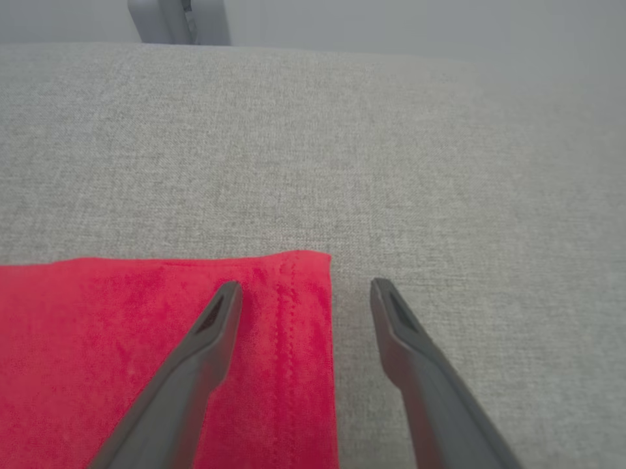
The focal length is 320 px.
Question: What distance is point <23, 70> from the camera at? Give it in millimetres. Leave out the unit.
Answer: 161

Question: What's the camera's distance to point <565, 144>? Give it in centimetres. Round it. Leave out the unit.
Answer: 15

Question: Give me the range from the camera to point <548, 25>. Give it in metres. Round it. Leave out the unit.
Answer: 0.38

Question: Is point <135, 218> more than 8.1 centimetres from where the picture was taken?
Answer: Yes

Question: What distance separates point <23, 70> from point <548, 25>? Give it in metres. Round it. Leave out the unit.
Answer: 0.49

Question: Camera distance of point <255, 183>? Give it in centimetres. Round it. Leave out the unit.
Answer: 13

